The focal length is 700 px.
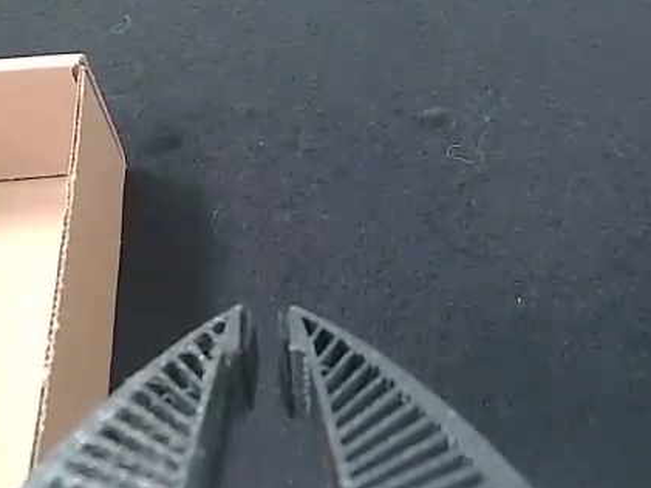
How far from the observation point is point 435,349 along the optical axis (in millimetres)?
208

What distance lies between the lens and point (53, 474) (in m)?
0.09

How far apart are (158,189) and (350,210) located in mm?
68

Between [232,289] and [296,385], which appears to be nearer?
[296,385]

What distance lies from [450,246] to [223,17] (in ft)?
0.47

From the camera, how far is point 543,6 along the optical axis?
28.8 centimetres

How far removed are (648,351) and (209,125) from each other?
166 millimetres

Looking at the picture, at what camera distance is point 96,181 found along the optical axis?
0.21 metres

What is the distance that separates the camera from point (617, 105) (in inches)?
10.12

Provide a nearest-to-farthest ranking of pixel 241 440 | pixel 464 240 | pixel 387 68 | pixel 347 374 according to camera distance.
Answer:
pixel 347 374, pixel 241 440, pixel 464 240, pixel 387 68

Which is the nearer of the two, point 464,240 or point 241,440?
point 241,440

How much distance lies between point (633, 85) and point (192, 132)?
0.17 meters

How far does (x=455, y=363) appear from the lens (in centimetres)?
20.6

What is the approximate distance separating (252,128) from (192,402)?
16.7cm

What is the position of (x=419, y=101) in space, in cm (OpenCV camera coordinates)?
(3.5, -5.4, 26.3)

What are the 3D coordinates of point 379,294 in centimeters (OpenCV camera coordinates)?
(1.7, 1.6, 21.9)

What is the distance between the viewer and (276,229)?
0.767 feet

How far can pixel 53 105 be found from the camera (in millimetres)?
215

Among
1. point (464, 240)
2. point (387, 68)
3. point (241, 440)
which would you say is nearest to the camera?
point (241, 440)

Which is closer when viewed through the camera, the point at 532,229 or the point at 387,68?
the point at 532,229

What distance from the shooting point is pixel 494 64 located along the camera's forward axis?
0.892 feet

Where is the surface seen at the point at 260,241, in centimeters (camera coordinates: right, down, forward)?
(-2.2, -0.1, 23.1)

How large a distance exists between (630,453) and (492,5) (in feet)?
0.61
